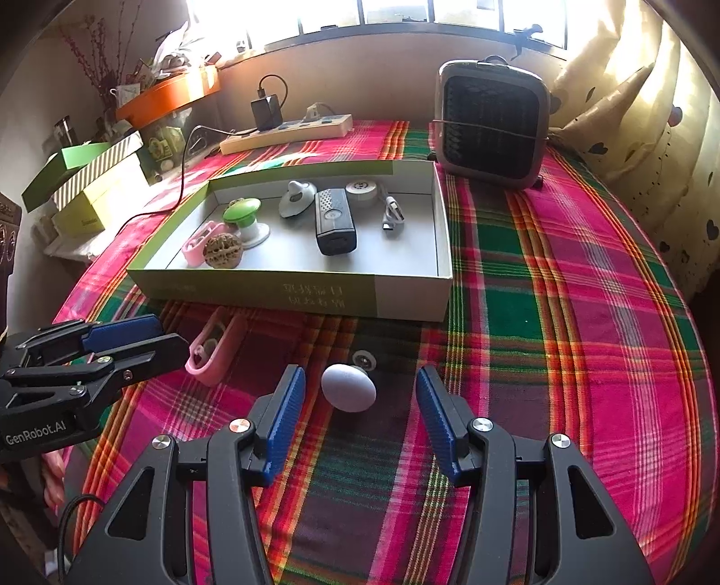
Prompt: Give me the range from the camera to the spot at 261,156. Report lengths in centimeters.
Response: About 38.7 cm

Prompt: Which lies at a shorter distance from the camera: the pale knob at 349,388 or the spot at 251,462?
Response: The spot at 251,462

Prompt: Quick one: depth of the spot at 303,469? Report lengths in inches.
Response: About 4.3 in

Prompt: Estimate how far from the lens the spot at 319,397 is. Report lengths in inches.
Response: About 5.2 in

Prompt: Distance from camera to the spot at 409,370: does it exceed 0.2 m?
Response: No

